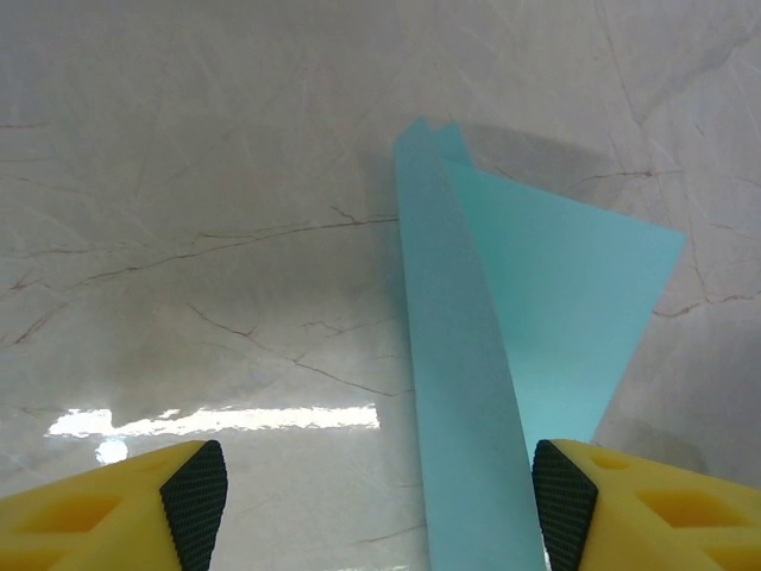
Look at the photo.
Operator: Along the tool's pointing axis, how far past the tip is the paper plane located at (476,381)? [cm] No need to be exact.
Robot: Around 3 centimetres.
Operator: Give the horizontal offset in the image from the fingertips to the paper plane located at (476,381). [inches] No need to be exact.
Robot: Right by 1 inch.
